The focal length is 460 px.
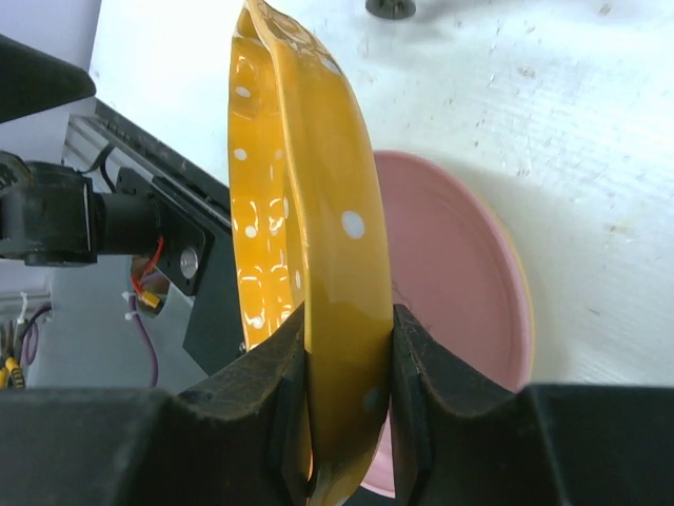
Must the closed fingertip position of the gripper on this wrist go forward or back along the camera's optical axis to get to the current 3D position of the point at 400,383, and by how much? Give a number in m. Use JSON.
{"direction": "back", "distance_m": 0.054}

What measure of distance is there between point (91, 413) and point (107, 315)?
24.24 inches

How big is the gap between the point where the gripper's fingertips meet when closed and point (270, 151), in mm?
104

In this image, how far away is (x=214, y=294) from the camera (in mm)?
433

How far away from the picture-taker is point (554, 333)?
0.767 feet

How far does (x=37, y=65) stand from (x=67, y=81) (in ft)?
0.049

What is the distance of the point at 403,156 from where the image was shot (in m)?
0.260

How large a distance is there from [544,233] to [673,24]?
0.111 metres

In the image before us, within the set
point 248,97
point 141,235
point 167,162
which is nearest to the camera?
point 248,97

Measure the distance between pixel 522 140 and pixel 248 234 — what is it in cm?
16.1

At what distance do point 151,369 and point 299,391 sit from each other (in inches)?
18.39

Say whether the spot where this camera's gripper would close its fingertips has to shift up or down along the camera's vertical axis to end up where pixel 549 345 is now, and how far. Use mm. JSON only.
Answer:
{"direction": "down", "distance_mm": 31}

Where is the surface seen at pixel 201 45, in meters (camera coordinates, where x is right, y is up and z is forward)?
(-0.133, 0.204, 0.455)

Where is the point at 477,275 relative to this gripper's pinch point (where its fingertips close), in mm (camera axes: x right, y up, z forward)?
(72, 6, 97)

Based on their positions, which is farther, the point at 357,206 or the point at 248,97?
the point at 248,97

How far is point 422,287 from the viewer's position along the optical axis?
0.275m

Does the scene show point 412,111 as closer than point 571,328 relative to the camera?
No

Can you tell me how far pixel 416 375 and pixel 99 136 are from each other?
0.636 m

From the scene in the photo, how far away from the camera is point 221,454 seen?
48 mm

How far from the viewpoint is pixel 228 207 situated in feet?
1.397

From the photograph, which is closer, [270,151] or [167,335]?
[270,151]

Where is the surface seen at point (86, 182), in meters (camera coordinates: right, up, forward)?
(-0.224, 0.063, 0.420)

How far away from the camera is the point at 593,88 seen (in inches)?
8.70

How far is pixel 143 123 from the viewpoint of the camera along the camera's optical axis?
53.5cm

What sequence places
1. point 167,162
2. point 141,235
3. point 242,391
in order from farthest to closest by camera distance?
point 167,162 > point 141,235 > point 242,391

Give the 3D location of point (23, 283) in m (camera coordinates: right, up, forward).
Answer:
(-0.473, -0.045, 0.711)

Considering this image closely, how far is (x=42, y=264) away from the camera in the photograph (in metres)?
0.402
